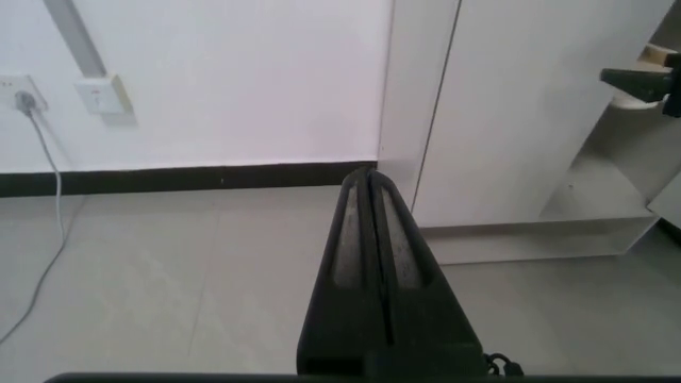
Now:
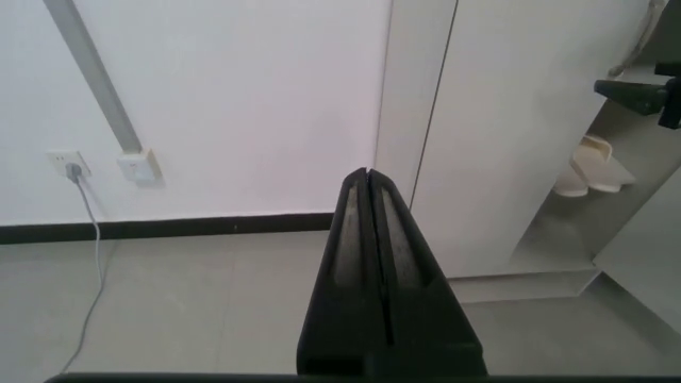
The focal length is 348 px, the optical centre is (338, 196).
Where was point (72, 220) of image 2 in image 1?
[30, 169]
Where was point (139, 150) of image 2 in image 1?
[103, 73]
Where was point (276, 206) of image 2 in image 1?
[268, 154]
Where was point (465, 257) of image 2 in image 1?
[497, 195]
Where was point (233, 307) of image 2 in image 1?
[217, 268]
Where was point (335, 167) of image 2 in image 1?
[337, 102]
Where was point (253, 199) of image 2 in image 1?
[242, 144]
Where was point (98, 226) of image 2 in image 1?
[60, 176]
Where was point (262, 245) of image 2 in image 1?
[252, 201]
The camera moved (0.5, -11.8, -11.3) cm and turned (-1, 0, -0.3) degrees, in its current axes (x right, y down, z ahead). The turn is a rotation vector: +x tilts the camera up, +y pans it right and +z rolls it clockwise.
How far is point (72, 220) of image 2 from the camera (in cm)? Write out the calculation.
Match in image 1: (30, 169)
Lens distortion: small
Corrected for the turn = (30, 169) rotated by (1, 0, 0.3) degrees = (30, 161)
Parallax in y = 161 − 220 = -59 px
Pixels from centre = 161 − 196 = -35 px
Depth = (focal length × move down − pixels from centre × move ahead) ÷ parallax = (348 × (-11.8) − (-35) × (-11.3)) ÷ (-59) = (-4106.4 − 395.5) ÷ (-59) = -4501.9 ÷ (-59) = 76.3 cm
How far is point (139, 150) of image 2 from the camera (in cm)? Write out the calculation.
Match in image 1: (103, 73)
Lens distortion: small
Corrected for the turn = (103, 73) rotated by (1, 0, 0.3) degrees = (102, 65)
Parallax in y = 65 − 150 = -85 px
Pixels from centre = 65 − 196 = -131 px
Depth = (focal length × move down − pixels from centre × move ahead) ÷ parallax = (348 × (-11.8) − (-131) × (-11.3)) ÷ (-85) = (-4106.4 − 1480.3) ÷ (-85) = -5586.7 ÷ (-85) = 65.7 cm
